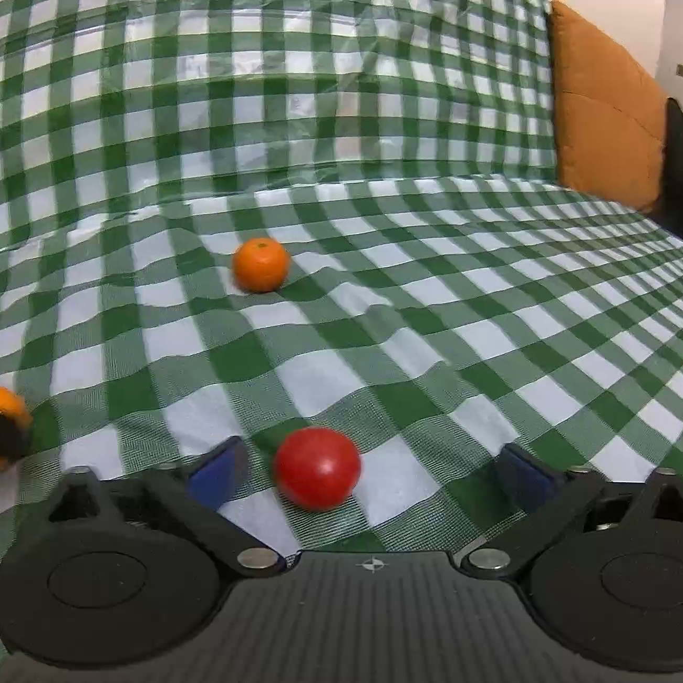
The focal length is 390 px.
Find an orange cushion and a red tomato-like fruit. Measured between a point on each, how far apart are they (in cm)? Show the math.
Orange cushion: at (609, 105), depth ≈ 54.3 cm
Red tomato-like fruit: at (318, 463), depth ≈ 12.7 cm
Offset in the image plane ≈ 69.3 cm
Depth offset = 54.3 - 12.7 = 41.6 cm
Distance = √(offset in the image plane² + depth offset²) = √(69.3² + 41.6²) = 80.8 cm
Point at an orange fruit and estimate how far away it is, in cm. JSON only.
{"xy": [262, 261], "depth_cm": 23.5}
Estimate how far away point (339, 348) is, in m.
0.200
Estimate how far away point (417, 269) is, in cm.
29.5
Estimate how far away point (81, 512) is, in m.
0.068
